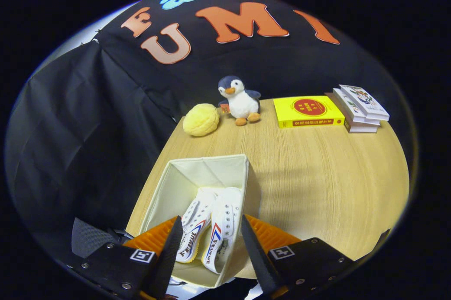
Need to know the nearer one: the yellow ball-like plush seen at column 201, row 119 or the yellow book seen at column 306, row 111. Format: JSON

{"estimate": "yellow book"}

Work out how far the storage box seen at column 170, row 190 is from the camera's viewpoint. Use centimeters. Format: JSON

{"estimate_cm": 32.0}

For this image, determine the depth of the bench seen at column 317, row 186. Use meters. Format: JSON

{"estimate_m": 0.282}

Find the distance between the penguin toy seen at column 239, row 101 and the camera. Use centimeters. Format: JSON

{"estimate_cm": 49.8}

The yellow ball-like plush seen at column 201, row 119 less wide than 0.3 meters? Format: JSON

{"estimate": true}

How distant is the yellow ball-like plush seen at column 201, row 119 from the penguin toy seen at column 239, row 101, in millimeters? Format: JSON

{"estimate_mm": 176}

